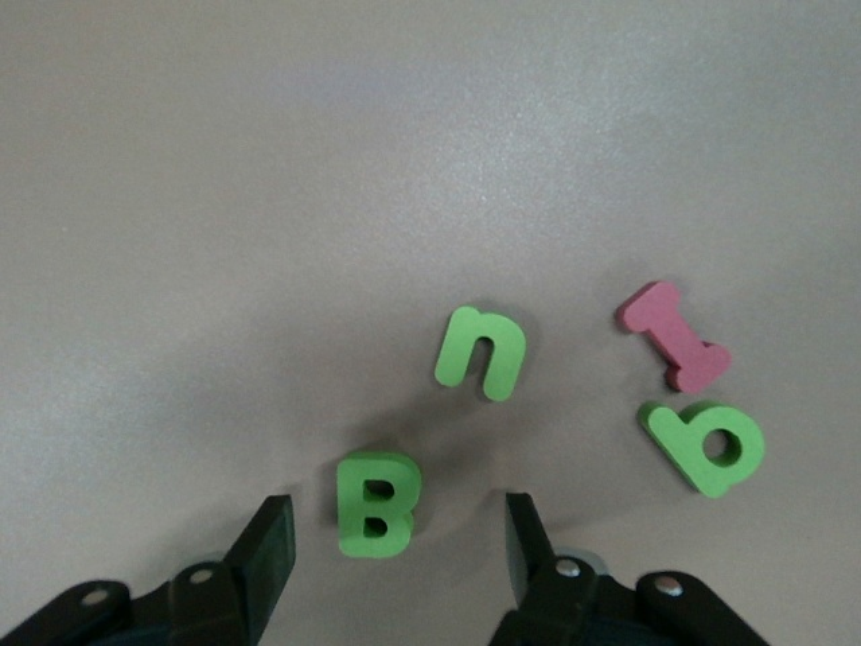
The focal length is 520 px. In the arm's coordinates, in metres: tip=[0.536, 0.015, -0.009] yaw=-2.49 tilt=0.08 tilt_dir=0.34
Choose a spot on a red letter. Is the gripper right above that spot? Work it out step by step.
Red letter: at (674, 337)
Spot straight below the gripper: (399, 514)
Error right in the picture ≈ 0.080 m
Error up in the picture ≈ 0.057 m
Picture right, in the arm's axes = (cos(yaw), sin(yaw)) = (cos(-2.49), sin(-2.49)) = (-0.795, -0.606)
Picture up, in the arm's axes = (-sin(yaw), cos(yaw)) = (0.606, -0.795)
Move = error right · picture right + error up · picture up = 0.080 · (-0.795, -0.606) + 0.057 · (0.606, -0.795) = (-0.029, -0.094) m
Goal = tip + move = (0.536, 0.015) + (-0.029, -0.094) = (0.507, -0.079) m
Distance to move = √((-0.029)² + (-0.094)²) = 0.098 m
Lined up (within 0.02 m)? 0.098 ≥ 0.02, so no
